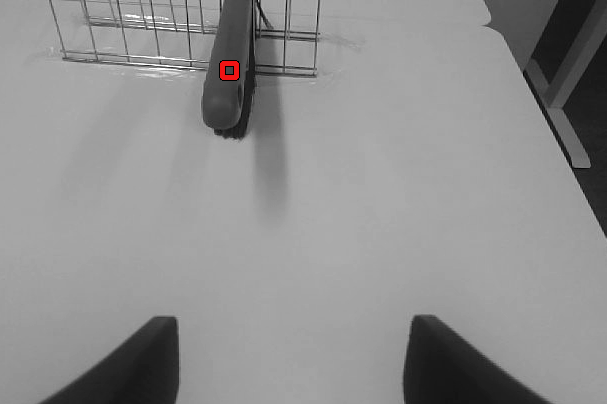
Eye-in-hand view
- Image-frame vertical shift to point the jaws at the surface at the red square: Up.
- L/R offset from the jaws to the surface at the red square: 42 millimetres to the left.
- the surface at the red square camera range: 378 millimetres.
